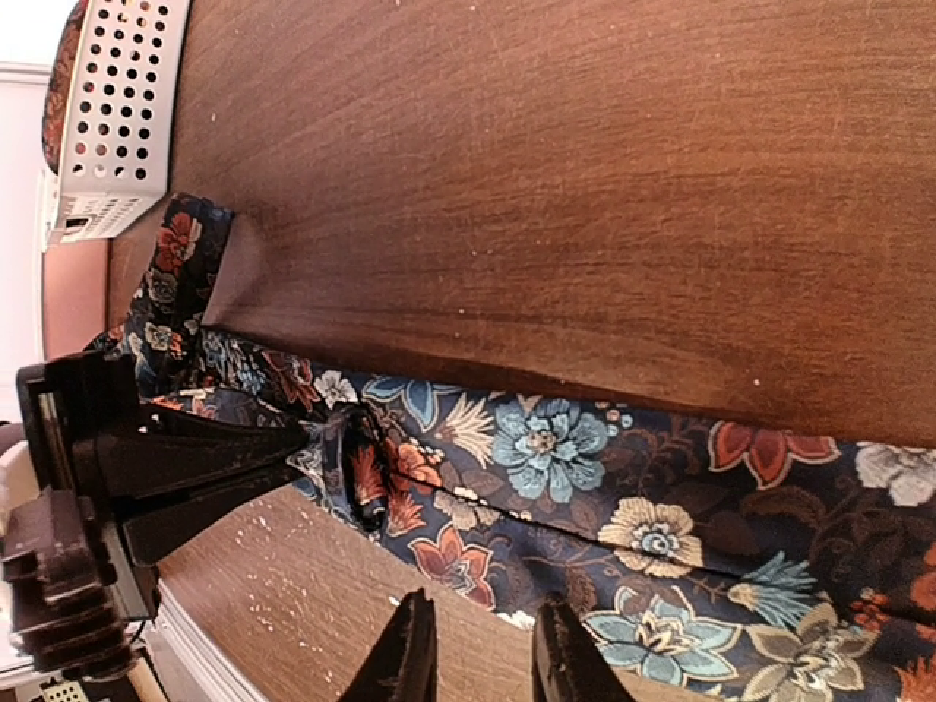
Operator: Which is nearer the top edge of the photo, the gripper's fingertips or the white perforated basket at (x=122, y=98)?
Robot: the white perforated basket at (x=122, y=98)
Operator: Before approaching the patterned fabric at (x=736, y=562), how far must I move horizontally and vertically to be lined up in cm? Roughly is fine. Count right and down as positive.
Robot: (6, -1)
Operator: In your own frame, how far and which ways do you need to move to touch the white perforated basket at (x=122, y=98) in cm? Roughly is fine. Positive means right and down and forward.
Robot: (-24, -14, 23)
